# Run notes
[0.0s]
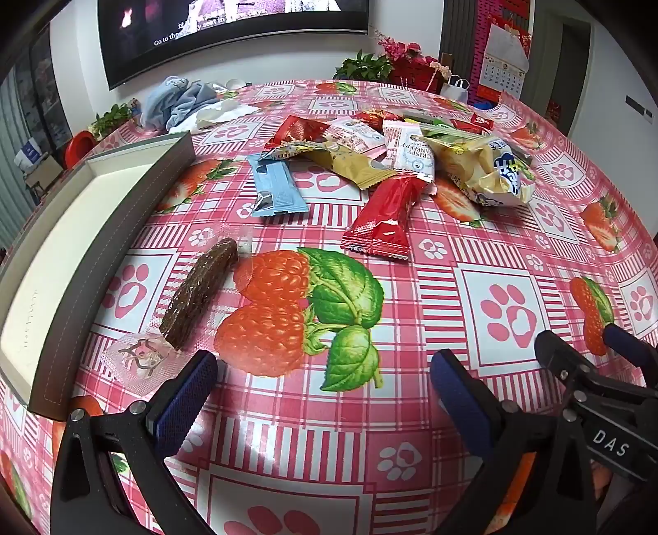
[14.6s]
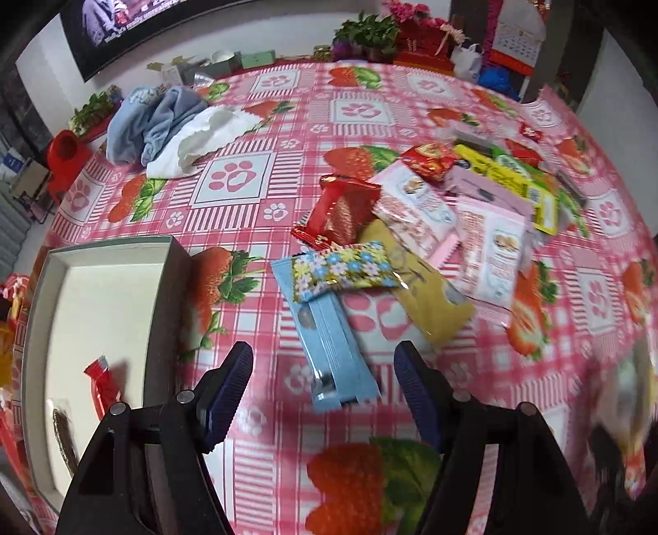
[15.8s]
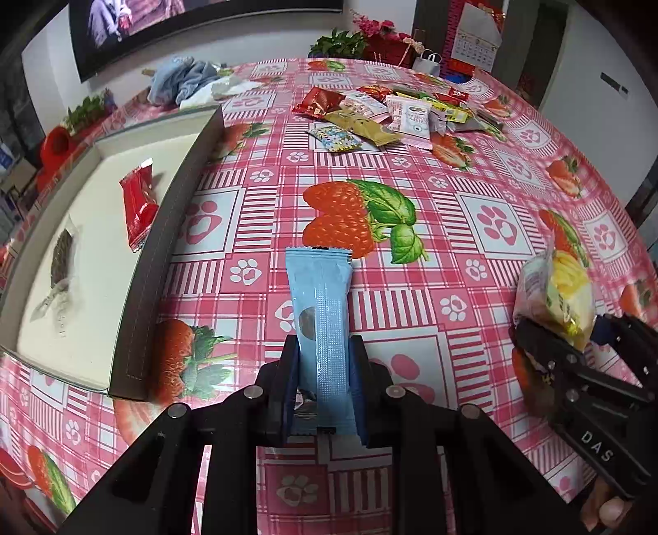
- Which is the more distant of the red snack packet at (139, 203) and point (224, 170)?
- Point (224, 170)
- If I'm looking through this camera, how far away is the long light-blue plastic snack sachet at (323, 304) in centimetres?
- Approximately 12.0 cm
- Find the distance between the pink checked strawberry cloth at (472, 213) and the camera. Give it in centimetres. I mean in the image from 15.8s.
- Approximately 18.5 cm
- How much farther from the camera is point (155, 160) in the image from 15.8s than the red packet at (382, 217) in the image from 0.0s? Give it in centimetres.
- 6.6 cm
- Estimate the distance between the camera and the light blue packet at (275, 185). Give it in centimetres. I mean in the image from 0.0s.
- Approximately 16.9 cm
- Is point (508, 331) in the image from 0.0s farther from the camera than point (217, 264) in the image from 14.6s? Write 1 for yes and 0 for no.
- 0
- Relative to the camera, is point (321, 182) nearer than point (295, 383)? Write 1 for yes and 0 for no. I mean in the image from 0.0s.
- 0
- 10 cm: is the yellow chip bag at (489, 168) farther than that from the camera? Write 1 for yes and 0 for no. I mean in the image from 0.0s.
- 1
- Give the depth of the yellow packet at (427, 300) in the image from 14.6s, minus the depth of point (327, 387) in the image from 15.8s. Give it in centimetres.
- 4.1 cm
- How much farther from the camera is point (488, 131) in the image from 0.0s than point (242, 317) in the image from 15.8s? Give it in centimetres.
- 18.8 cm
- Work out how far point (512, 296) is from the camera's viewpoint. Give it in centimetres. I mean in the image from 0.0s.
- Approximately 13.1 cm
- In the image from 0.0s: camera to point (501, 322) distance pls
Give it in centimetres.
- Approximately 12.1 cm
